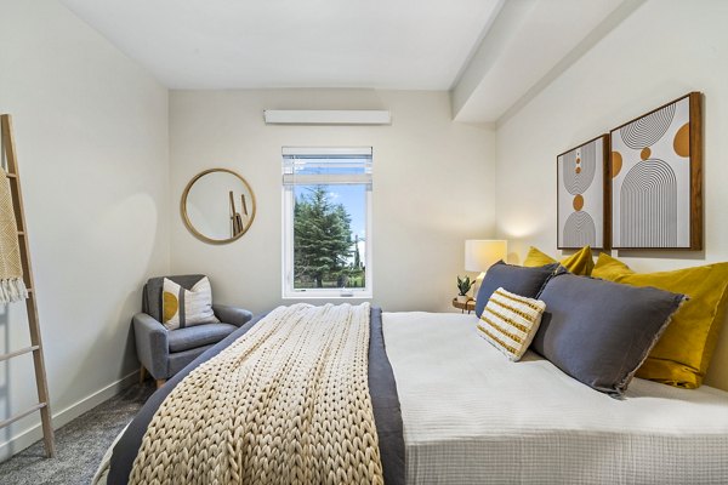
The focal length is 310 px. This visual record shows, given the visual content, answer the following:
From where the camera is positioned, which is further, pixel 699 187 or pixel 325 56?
pixel 325 56

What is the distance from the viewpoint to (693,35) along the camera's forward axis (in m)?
1.30

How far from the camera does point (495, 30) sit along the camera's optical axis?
212 centimetres

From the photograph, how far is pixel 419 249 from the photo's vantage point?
323 centimetres

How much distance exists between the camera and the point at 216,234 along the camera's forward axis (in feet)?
10.3

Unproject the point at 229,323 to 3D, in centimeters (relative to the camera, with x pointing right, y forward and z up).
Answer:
(-121, 280, -73)

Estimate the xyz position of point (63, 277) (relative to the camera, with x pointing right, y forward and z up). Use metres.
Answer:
(-1.95, 2.02, -0.22)

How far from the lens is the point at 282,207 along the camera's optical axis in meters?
3.18

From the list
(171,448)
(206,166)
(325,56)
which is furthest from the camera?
(206,166)

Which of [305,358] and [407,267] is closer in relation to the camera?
[305,358]

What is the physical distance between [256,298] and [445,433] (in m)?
2.65

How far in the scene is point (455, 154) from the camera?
10.5 feet

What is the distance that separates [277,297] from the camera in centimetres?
320

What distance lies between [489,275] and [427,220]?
129 centimetres

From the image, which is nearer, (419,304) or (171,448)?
(171,448)

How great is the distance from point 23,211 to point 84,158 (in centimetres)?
65

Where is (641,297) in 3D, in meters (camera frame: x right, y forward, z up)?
(0.96, 1.08, -0.19)

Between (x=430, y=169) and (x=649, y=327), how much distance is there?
7.97 feet

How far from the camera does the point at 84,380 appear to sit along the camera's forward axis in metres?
2.18

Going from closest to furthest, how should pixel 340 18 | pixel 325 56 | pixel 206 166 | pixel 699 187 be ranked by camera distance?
pixel 699 187, pixel 340 18, pixel 325 56, pixel 206 166

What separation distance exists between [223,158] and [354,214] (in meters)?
1.44

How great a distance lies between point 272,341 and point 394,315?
37.1 inches

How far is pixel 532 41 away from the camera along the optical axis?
192cm
